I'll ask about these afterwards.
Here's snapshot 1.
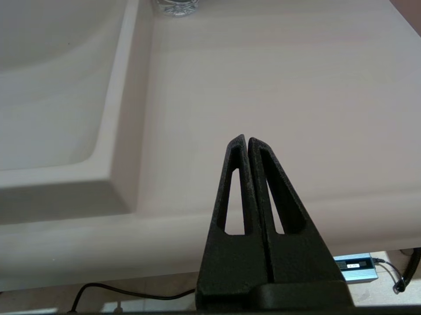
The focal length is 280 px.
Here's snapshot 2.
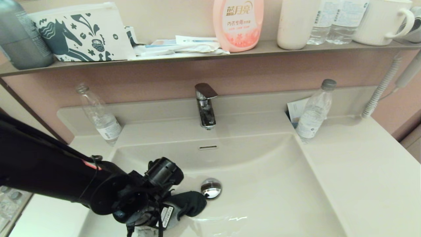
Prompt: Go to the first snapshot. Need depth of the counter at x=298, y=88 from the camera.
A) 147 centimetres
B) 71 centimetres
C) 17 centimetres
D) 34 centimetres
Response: D

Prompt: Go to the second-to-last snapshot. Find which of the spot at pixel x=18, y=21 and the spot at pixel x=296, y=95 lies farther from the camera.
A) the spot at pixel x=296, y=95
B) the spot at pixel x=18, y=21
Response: B

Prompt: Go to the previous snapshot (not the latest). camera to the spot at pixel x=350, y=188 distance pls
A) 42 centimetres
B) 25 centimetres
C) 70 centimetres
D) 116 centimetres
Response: B

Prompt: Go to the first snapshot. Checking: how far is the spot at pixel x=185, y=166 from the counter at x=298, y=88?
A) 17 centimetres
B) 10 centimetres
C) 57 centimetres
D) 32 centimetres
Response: A

